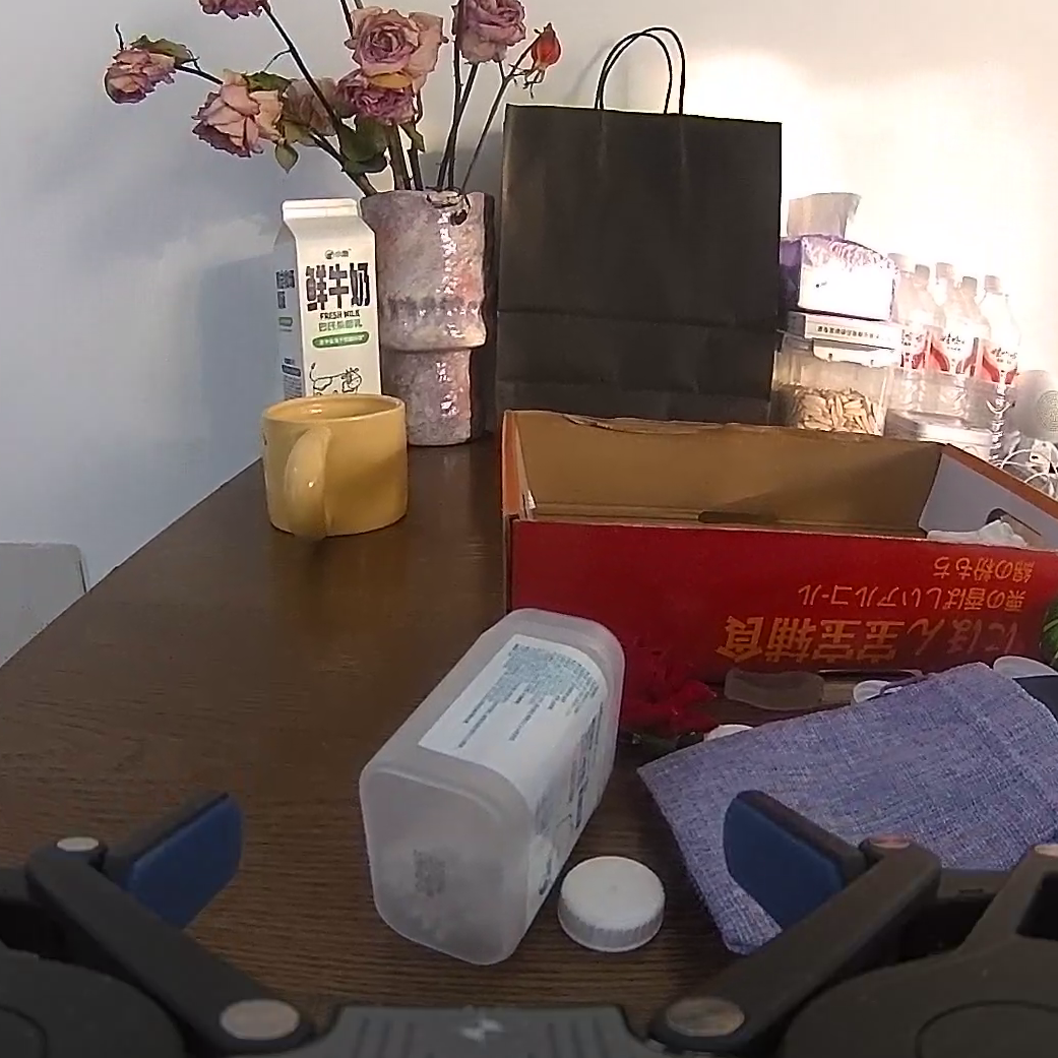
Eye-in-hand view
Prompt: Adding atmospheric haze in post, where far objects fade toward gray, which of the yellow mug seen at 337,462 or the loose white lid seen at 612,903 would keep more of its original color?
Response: the loose white lid

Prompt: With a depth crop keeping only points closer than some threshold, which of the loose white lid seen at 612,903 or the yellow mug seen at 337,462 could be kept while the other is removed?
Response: the loose white lid

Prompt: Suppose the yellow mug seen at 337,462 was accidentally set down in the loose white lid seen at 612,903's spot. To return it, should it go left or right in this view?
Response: left

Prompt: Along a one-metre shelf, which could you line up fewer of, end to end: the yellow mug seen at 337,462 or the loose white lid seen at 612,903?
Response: the yellow mug

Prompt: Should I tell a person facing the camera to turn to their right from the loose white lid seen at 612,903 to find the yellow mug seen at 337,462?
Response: yes

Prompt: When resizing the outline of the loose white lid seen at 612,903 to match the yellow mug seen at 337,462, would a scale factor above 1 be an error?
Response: no

